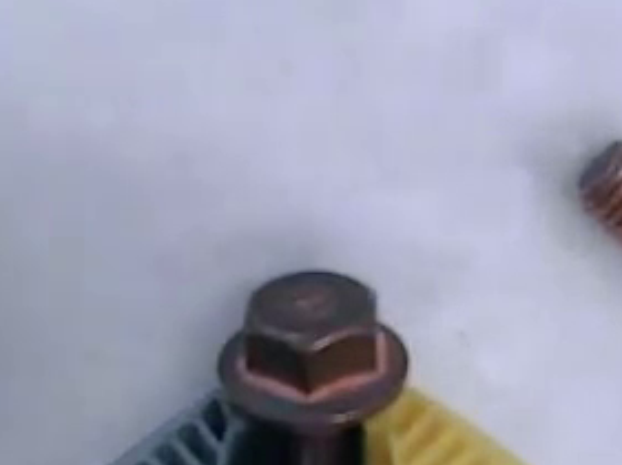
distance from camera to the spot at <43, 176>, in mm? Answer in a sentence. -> The camera is separated from the spot at <43, 176> by 121 millimetres.
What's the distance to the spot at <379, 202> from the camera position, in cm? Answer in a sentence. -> The spot at <379, 202> is at a depth of 12 centimetres.
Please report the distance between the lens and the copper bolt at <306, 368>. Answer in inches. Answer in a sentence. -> The distance between the lens and the copper bolt at <306, 368> is 4 inches.
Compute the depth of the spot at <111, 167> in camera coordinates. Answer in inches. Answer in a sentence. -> The range from the camera to the spot at <111, 167> is 5 inches.
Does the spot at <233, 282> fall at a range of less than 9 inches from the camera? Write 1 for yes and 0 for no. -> 1
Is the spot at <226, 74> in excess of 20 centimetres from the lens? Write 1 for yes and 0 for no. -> 0
